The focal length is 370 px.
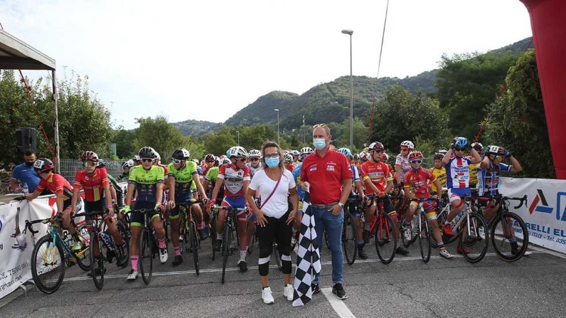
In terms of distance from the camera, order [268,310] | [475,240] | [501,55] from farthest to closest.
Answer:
1. [501,55]
2. [475,240]
3. [268,310]

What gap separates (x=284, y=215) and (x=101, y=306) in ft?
8.53

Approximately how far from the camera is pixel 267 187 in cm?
475

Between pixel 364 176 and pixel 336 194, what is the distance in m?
2.38

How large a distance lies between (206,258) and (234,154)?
84.1 inches

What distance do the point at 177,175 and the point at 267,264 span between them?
3260 mm

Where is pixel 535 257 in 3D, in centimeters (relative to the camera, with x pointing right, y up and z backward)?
(437, -170, -641)

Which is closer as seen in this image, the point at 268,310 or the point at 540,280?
the point at 268,310

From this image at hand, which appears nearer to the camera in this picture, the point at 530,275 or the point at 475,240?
the point at 530,275

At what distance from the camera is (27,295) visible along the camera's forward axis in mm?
5324

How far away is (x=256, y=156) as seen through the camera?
691 centimetres

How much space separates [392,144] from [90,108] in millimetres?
19690

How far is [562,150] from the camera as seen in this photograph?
318 inches

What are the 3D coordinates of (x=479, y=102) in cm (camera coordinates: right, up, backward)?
(2017, 574, -3797)

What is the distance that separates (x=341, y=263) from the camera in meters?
4.79

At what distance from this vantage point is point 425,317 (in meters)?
4.02

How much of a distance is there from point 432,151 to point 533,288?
19315mm

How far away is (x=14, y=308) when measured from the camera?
485 centimetres

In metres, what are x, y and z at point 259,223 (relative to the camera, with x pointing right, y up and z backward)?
(-0.29, -0.81, -4.67)

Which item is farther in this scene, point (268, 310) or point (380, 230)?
point (380, 230)

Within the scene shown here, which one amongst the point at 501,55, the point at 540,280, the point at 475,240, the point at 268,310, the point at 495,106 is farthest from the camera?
the point at 501,55

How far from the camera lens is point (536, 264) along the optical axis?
19.5 feet

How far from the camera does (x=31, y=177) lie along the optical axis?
700cm
